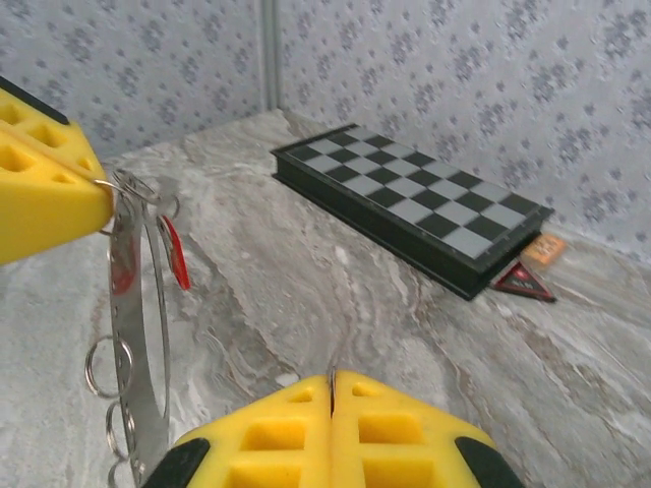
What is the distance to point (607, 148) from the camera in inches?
19.15

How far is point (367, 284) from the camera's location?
0.44 meters

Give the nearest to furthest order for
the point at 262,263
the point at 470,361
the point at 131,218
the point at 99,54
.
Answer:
1. the point at 131,218
2. the point at 470,361
3. the point at 262,263
4. the point at 99,54

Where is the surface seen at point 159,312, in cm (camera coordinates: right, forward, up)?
(-16.6, 39.2, -6.8)

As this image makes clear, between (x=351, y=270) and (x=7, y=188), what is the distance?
1.191 feet

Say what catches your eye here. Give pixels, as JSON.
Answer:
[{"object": "red key", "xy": [175, 252]}, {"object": "keyring", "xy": [137, 336]}]

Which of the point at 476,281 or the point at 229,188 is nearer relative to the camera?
the point at 476,281

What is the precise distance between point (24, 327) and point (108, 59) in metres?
0.47

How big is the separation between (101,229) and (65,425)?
0.821 ft

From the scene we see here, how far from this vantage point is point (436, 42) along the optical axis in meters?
0.58

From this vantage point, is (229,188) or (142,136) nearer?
(229,188)

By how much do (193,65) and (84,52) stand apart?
18.6 cm

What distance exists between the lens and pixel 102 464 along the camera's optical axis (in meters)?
0.28

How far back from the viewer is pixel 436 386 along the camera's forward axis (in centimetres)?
34.0

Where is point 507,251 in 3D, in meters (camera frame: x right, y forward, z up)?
(0.194, 0.427, -0.008)

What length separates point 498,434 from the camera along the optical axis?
30.9cm

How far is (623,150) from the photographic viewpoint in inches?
18.70

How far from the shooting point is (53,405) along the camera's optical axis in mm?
317
